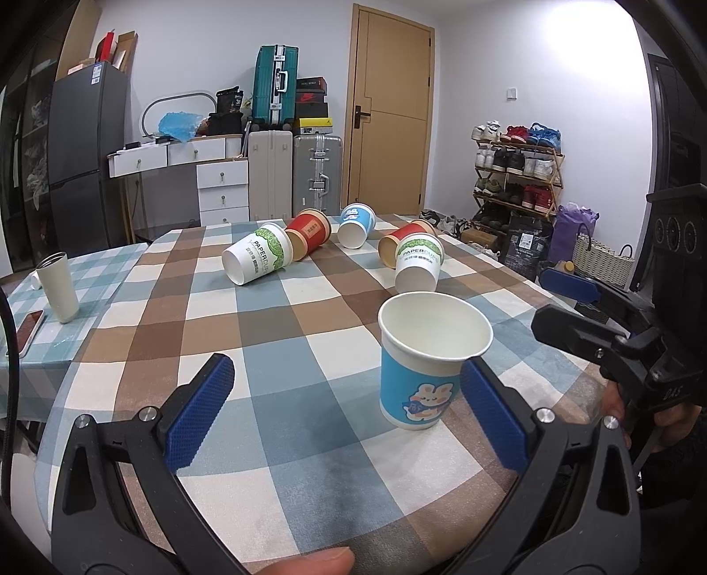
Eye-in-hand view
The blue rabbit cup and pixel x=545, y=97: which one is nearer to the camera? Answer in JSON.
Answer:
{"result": "blue rabbit cup"}
